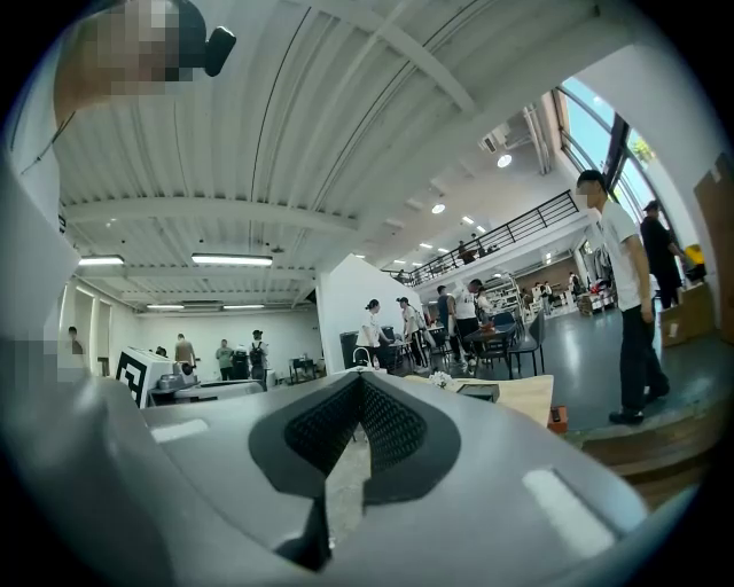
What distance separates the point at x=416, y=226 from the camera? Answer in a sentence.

Relative to the camera, the point at x=416, y=226 sits at a depth of 8105 mm.

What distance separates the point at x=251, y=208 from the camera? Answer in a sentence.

Relative to the camera, the point at x=251, y=208 sits at a depth of 1580 mm.

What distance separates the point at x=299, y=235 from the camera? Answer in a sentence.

Relative to the camera, the point at x=299, y=235 sits at a depth of 2464 mm.

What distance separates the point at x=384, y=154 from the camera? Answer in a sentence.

Relative to the camera, the point at x=384, y=154 sits at a depth of 1412 mm.

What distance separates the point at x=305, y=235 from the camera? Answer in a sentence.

Relative to the camera, the point at x=305, y=235 sits at a depth of 2499 mm.

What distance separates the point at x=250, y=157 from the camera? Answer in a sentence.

Relative to the camera, the point at x=250, y=157 sits at a depth of 1126 mm.

